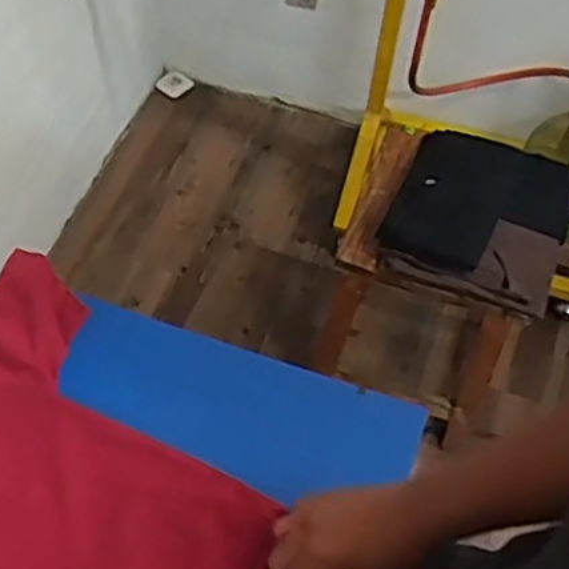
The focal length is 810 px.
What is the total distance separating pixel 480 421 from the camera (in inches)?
66.08

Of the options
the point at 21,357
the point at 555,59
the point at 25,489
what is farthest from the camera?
the point at 555,59

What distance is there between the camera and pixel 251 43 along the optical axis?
203.2cm

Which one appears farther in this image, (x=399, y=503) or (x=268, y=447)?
(x=268, y=447)

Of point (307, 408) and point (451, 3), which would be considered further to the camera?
point (451, 3)

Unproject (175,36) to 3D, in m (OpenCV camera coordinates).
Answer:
(-0.282, -0.637, 2.042)

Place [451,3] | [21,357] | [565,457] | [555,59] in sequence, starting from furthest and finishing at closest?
[555,59]
[451,3]
[21,357]
[565,457]

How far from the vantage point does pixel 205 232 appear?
6.319 feet

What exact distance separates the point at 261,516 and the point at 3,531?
236mm

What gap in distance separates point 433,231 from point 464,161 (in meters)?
0.20

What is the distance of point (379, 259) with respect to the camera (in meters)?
1.26

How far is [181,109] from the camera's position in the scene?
6.850 feet

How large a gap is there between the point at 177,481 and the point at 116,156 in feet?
4.51

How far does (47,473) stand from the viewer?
75.2 cm

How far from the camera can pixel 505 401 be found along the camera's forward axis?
5.610 feet

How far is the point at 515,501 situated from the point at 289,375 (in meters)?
0.28

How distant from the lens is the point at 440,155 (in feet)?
4.44

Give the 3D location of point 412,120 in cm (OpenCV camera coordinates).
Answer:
(30.1, -39.5, 198.8)

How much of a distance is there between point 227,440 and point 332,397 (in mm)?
117

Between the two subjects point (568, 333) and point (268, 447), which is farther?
point (568, 333)

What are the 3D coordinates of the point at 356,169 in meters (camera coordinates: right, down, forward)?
(0.153, -0.251, 1.795)

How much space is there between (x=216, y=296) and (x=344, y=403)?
3.409 ft

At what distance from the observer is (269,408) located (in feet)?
2.74
